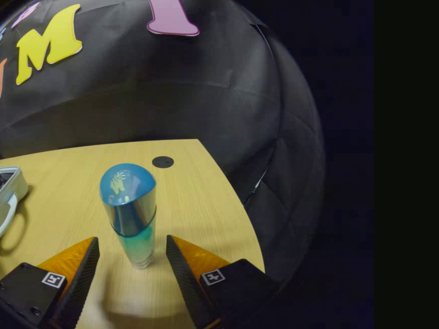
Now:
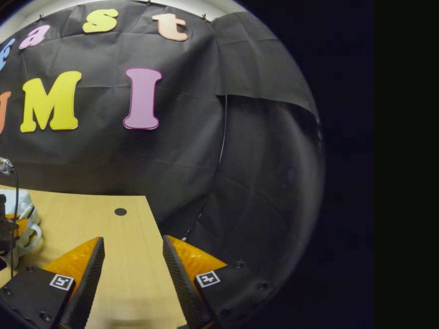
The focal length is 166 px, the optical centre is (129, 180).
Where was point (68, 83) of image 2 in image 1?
[65, 16]
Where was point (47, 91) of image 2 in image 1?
[42, 33]
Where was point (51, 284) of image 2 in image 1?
on the gripper
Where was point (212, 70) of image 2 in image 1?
out of view
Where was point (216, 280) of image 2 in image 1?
on the gripper
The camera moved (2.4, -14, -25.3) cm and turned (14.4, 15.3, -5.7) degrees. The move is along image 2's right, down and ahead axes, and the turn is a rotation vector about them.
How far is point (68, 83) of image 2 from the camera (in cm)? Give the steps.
Same point in image 1: (65, 16)
Lens distortion: too large to triangulate
Depth by eye ~ 62.5 cm
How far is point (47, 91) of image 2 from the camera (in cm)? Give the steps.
Same point in image 1: (42, 33)
Lens distortion: too large to triangulate
Depth by eye ~ 62.9 cm
